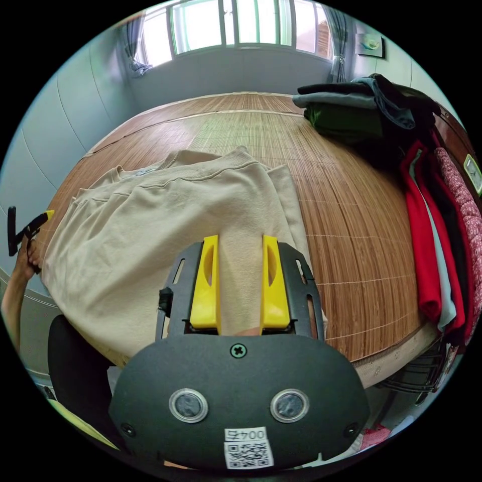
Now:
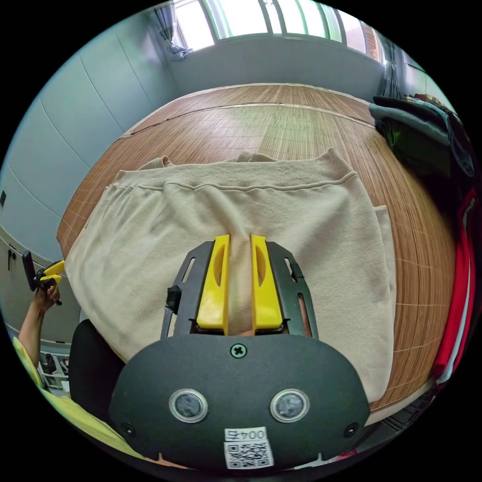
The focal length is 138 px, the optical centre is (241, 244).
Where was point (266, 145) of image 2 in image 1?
[194, 146]
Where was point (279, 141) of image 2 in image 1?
[205, 141]
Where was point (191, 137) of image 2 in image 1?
[141, 149]
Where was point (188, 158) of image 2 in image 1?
[136, 165]
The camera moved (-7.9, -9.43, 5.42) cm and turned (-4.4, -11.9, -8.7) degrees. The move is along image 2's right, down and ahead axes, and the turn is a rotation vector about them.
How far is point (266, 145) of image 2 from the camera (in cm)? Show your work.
In image 1: (194, 146)
Lens distortion: too large to triangulate
Depth: about 27.0 cm
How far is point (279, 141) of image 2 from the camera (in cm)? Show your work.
In image 1: (205, 141)
Lens distortion: too large to triangulate
Depth: about 27.0 cm
